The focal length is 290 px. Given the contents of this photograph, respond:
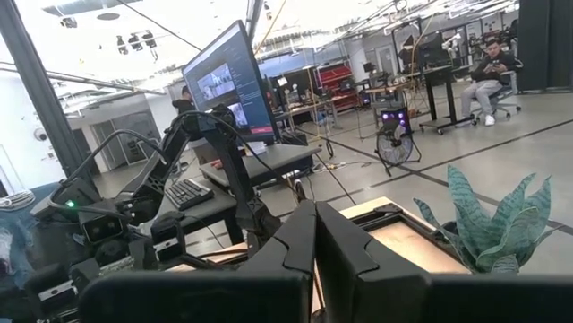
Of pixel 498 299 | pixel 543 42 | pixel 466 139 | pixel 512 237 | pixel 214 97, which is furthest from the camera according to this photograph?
pixel 543 42

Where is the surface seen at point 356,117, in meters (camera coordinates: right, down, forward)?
(1.349, -0.892, 5.628)

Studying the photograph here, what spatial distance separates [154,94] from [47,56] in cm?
146.3

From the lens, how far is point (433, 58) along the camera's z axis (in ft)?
15.854

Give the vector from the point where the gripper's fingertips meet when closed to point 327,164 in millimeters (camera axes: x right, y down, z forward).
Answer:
(628, 2, 4520)

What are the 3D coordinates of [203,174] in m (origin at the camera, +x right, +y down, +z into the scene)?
(-0.457, 0.061, 1.598)

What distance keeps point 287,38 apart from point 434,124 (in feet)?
9.622

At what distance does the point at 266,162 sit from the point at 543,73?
593.8 cm

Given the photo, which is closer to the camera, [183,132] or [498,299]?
[498,299]

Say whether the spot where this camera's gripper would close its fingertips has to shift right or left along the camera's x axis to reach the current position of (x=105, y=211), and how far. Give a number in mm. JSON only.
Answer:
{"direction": "left", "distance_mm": 266}

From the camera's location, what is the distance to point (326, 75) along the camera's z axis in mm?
5369

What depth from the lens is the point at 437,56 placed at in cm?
479.6

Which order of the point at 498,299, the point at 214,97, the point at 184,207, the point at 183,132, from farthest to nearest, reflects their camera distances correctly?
the point at 214,97, the point at 184,207, the point at 183,132, the point at 498,299

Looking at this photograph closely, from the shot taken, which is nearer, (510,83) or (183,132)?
(183,132)

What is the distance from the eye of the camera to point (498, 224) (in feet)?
1.309

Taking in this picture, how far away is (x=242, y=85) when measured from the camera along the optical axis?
3.679 ft

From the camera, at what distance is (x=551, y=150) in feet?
10.093

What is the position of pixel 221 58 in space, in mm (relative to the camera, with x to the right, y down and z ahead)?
(-263, -420, 1168)

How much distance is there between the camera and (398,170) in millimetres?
3700

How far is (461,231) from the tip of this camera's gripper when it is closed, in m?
0.404

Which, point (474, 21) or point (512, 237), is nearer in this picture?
point (512, 237)

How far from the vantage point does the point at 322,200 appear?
3.449 meters

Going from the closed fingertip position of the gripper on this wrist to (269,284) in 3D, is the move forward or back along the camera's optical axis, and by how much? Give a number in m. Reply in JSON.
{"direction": "back", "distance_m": 0.074}

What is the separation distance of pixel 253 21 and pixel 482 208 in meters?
4.397

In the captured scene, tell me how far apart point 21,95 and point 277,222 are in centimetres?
503.6

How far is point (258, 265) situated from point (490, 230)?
0.455 metres

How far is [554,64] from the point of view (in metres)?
4.803
